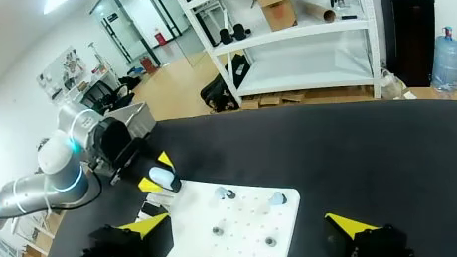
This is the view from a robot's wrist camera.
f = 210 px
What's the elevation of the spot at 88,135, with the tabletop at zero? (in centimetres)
approximately 16.6 cm

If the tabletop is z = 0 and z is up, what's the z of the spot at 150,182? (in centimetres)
approximately 4.5 cm

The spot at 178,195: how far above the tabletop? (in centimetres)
approximately 0.0 cm

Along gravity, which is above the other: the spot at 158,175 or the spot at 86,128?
the spot at 86,128

